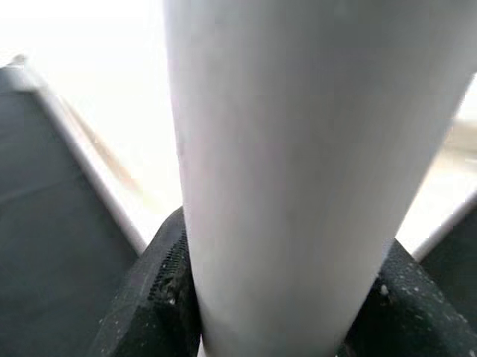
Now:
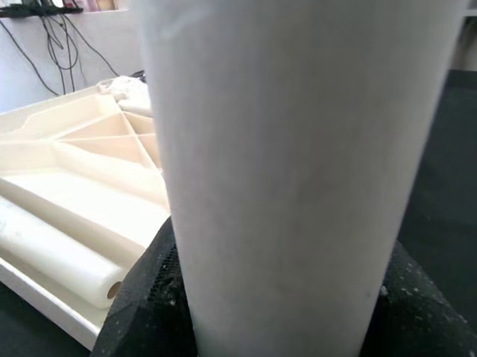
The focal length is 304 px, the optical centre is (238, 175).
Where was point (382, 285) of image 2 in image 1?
on the gripper
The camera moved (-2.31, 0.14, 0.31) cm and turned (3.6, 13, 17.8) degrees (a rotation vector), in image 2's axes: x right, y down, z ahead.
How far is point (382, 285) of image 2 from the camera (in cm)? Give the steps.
Match in image 1: it moves with the camera, so can't triangulate
Estimated depth ≈ 6.0 cm
